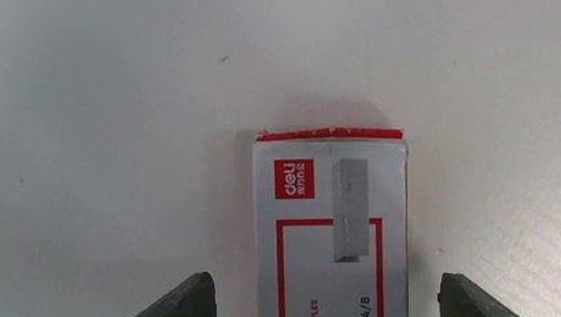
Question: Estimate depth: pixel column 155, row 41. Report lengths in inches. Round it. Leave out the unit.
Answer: 7

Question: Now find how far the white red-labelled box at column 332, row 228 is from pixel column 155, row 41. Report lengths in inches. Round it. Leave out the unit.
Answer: 3

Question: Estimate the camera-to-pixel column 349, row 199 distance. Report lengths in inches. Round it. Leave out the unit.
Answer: 6

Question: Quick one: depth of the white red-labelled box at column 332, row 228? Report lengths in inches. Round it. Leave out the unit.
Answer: 6

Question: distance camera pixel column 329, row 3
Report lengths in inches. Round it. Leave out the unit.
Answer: 6

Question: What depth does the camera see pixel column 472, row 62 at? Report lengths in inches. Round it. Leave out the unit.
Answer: 6

